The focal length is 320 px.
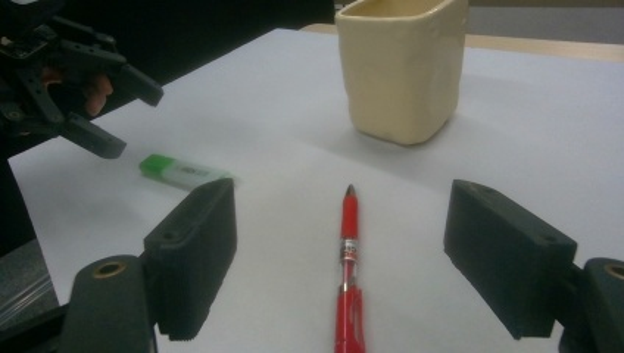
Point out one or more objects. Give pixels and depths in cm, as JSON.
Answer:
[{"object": "red pen", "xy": [349, 271], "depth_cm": 19.7}, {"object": "cream cup", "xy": [405, 66], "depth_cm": 23.5}]

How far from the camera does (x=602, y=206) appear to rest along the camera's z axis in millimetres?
206

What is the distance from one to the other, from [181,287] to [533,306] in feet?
0.25

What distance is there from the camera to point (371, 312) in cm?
18.5

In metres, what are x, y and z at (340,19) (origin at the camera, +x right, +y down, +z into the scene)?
(0.022, -0.120, 0.245)

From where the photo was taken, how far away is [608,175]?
0.734ft

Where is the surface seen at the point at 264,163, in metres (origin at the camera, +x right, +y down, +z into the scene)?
(-0.046, -0.012, 0.313)

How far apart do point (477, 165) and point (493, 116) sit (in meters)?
0.07

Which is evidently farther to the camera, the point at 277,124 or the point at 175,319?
the point at 277,124

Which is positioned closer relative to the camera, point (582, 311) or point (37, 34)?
point (582, 311)

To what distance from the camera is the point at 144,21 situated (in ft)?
2.76

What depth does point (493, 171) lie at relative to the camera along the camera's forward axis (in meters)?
0.25

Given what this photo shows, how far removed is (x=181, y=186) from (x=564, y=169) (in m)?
0.32

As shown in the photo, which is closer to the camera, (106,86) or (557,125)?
(557,125)

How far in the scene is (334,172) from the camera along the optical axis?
284 mm

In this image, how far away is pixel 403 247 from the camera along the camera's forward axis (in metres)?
0.21

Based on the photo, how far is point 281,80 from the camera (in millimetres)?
453

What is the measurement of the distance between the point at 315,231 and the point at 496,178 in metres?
0.14
